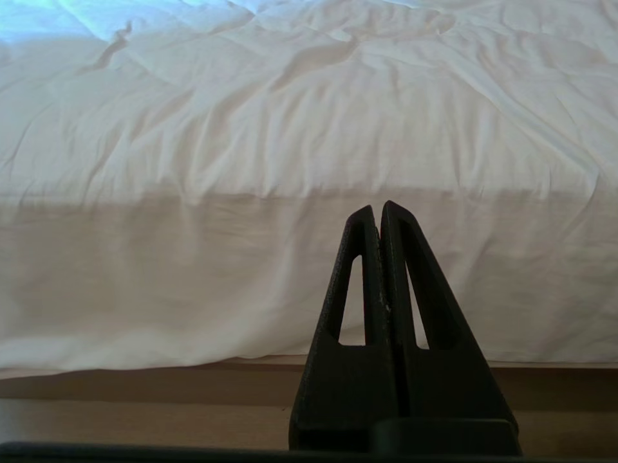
how much farther is the spot at (97, 134) compared to the spot at (562, 191)
Round it. Answer in a sentence. Answer: The spot at (97, 134) is 7 cm farther back.
how much farther is the spot at (224, 53) compared to the spot at (420, 175)
Round it. Answer in a sentence. Answer: The spot at (224, 53) is 16 cm farther back.
how much farther is the spot at (614, 64) compared to the spot at (461, 239)
Round it. Answer in a sentence. Answer: The spot at (614, 64) is 7 cm farther back.
What's the depth of the spot at (271, 112) in this frame? Round it. Tell me briefly. Answer: 39 cm from the camera.
How far does the spot at (420, 175) sit from the spot at (614, 64)? Round it. Answer in a sentence. Answer: I'd say 28 cm.
